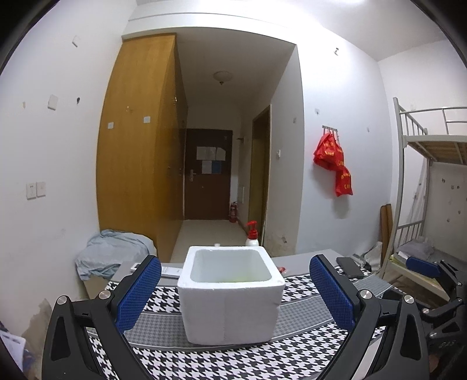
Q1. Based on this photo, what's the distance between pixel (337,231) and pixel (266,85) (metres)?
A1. 2.207m

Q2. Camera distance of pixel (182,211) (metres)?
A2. 3.590m

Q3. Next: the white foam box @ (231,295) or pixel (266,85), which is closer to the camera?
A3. The white foam box @ (231,295)

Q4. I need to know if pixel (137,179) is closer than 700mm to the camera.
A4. Nope

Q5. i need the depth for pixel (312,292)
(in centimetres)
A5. 46.6cm

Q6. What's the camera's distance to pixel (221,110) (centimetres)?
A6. 374.5cm

